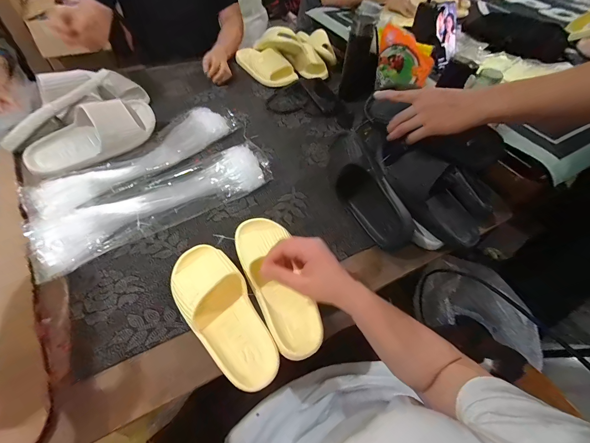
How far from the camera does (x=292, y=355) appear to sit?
1.306 ft

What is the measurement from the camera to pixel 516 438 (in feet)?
0.784

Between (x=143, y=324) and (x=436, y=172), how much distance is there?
0.568 m

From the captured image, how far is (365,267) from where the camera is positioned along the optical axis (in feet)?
1.669

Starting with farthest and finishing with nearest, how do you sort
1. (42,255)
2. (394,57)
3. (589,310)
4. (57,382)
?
(589,310)
(394,57)
(42,255)
(57,382)

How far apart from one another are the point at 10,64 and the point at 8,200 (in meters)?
0.634

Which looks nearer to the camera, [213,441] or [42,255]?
[42,255]

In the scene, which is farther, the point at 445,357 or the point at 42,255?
the point at 42,255

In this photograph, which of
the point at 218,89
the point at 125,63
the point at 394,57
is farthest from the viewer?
the point at 125,63

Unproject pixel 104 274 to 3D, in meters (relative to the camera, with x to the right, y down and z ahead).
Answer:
(-0.322, 0.090, 0.472)

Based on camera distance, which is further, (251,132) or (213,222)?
(251,132)

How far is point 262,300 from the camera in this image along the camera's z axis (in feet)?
1.447

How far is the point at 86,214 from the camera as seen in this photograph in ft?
1.648

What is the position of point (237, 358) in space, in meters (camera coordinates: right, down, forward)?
(-0.081, 0.192, 0.392)

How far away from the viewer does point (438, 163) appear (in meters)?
0.530

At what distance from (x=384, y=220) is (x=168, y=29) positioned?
1.032 m

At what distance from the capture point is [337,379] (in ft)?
1.703

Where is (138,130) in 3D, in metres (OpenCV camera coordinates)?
(-0.359, -0.209, 0.640)

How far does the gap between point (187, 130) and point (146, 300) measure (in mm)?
435

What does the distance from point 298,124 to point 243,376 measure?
0.615 meters

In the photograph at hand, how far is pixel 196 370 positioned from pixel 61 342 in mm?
198

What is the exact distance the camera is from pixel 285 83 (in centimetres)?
87.9

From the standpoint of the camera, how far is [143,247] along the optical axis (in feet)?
1.665
